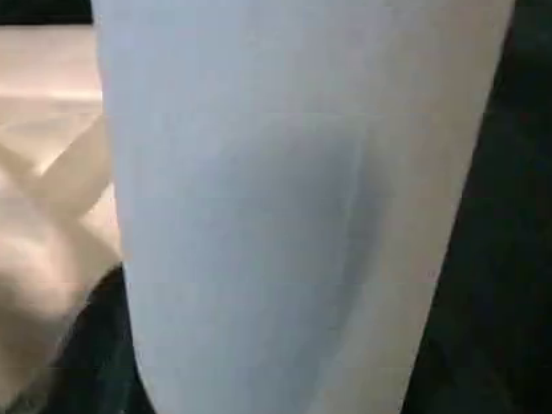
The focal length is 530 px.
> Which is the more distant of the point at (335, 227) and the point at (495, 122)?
The point at (495, 122)
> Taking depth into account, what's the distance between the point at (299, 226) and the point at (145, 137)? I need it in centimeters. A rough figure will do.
Approx. 2 cm
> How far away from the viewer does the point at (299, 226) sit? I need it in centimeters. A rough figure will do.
Approx. 5 cm
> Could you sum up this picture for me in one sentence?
A blurry close-up shows a pale, smooth shape that narrows toward the bottom, with dark areas beside it and a beige, shadow-streaked patch on the left.
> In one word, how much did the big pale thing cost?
Unknown
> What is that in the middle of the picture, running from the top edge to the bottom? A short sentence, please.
It's a smooth, whitish object with a soft shadow on it, but I can't tell exactly what it is.
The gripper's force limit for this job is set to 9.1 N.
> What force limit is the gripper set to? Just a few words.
9.1 N
